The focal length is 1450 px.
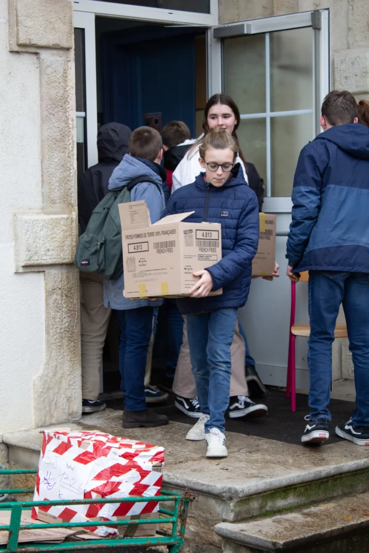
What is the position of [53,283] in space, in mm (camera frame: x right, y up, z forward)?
(-760, -39, 8408)

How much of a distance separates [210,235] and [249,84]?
4.03 m

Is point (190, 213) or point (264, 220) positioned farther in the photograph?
point (264, 220)

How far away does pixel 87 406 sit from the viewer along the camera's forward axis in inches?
353

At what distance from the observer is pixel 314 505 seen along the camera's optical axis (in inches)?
267

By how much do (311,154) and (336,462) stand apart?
1.58 m

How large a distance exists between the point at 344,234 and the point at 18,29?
2147 mm

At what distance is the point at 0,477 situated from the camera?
809 cm

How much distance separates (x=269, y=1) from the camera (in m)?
10.8

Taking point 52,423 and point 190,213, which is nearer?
point 190,213

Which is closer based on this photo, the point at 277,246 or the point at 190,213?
the point at 190,213

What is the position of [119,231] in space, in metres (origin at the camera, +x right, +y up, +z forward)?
(-0.37, 0.26, 8.20)

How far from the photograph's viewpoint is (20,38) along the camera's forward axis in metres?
7.98

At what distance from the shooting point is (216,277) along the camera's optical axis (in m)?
6.96

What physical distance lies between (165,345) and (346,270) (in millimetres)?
4900

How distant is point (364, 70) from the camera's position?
10061mm

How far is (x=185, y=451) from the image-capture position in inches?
292

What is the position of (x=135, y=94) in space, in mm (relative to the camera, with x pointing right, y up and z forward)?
(-438, 1641, 13017)

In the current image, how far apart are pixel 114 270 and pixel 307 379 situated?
241 centimetres

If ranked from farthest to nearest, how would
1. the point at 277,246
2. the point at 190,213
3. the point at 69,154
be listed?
1. the point at 277,246
2. the point at 69,154
3. the point at 190,213

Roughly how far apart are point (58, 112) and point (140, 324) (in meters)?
1.32

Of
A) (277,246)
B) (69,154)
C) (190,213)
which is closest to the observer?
(190,213)

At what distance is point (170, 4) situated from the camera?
35.0ft
